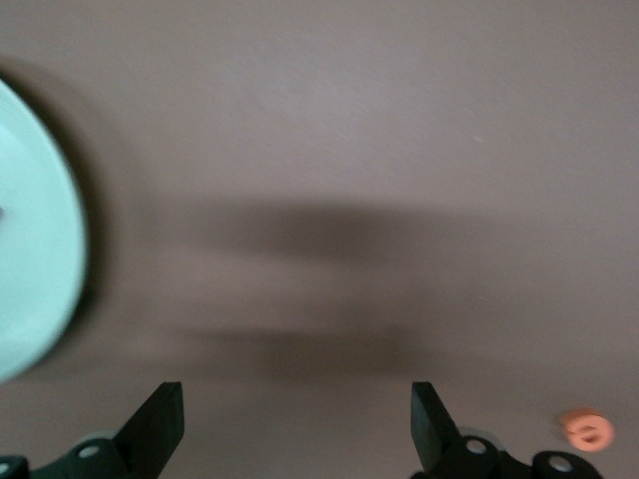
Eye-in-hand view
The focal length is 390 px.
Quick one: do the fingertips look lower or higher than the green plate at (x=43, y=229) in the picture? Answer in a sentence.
In the picture, the fingertips appear lower than the green plate at (x=43, y=229).
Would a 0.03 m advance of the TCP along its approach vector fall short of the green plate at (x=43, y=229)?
yes
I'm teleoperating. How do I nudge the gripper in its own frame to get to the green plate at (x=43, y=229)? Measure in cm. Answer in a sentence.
In the end effector's own frame, reaching the green plate at (x=43, y=229) takes a move of 15.2 cm to the left, 6.6 cm up and 6.4 cm forward.
